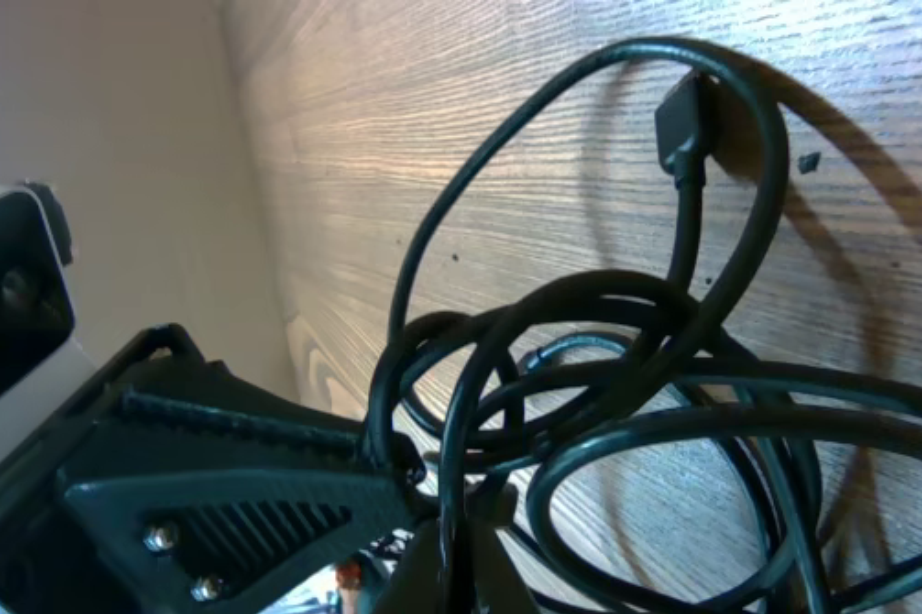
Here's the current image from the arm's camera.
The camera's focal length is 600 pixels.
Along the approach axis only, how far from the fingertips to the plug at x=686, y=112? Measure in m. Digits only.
0.082
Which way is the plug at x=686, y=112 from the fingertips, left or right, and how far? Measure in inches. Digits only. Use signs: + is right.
2.2
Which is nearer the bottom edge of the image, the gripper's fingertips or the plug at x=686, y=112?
the gripper's fingertips
